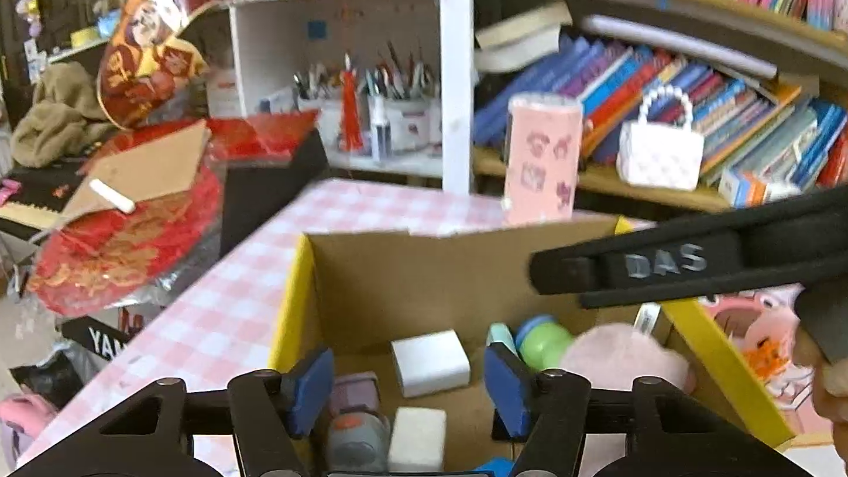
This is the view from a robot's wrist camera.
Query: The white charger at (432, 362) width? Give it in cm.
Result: 5.2 cm
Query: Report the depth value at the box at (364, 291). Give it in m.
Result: 0.312 m
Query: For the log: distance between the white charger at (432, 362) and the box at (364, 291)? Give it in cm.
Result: 7.1 cm
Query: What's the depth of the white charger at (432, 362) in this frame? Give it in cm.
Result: 30.5 cm
